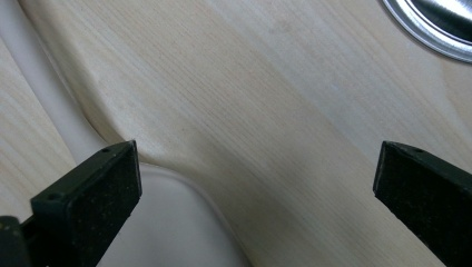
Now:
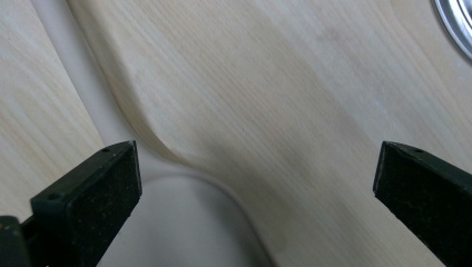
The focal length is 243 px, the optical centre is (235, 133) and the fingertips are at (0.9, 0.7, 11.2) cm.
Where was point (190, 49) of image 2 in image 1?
[150, 52]
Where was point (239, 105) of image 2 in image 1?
[201, 101]
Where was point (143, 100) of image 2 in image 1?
[108, 105]
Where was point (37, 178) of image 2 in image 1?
[7, 191]
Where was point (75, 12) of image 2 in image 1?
[37, 26]
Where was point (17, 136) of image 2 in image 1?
out of view
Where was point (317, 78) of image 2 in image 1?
[274, 69]
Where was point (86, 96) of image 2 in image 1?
[51, 106]
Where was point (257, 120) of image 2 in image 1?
[220, 115]
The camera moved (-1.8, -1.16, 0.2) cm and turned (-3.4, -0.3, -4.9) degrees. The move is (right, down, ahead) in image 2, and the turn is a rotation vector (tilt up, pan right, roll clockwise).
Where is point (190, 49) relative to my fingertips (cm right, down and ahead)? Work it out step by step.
In image 1: (150, 52)
Lens distortion: small
Corrected for the turn = (150, 52) rotated by (3.4, 0.3, 4.9) degrees = (157, 29)
Parallax in x = 157 − 190 = -33 px
Pixels from centre = 157 − 235 = -78 px
Depth = (focal length × move right − pixels from centre × move ahead) ÷ parallax = (243 × (-1.8) − (-78) × 0.2) ÷ (-33) = (-437.4 − (-15.6)) ÷ (-33) = -421.8 ÷ (-33) = 12.8 cm
Right of the camera = (x − centre x) × depth ÷ focal length = (190 − 235) × 12.8 ÷ 243 = -2.4 cm
Down from the camera = (y − centre y) × depth ÷ focal length = (49 − 133) × 12.8 ÷ 243 = -4.4 cm
Offset = (right, down, depth) − fingertips = (-2.4, -4.4, 12.8) − (0.9, 0.7, 11.2) = (-3.3, -5.1, 1.6) cm
Between the fingers? no
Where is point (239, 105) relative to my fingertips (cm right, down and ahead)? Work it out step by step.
In image 1: (201, 101)
Lens distortion: small
Corrected for the turn = (201, 101) rotated by (3.4, 0.3, 4.9) degrees = (205, 83)
Parallax in x = 205 − 239 = -34 px
Pixels from centre = 205 − 235 = -30 px
Depth = (focal length × move right − pixels from centre × move ahead) ÷ parallax = (243 × (-1.8) − (-30) × 0.2) ÷ (-34) = (-437.4 − (-6)) ÷ (-34) = -431.4 ÷ (-34) = 12.7 cm
Right of the camera = (x − centre x) × depth ÷ focal length = (239 − 235) × 12.7 ÷ 243 = 0.2 cm
Down from the camera = (y − centre y) × depth ÷ focal length = (105 − 133) × 12.7 ÷ 243 = -1.5 cm
Offset = (right, down, depth) − fingertips = (0.2, -1.5, 12.7) − (0.9, 0.7, 11.2) = (-0.7, -2.2, 1.5) cm
Between the fingers? no
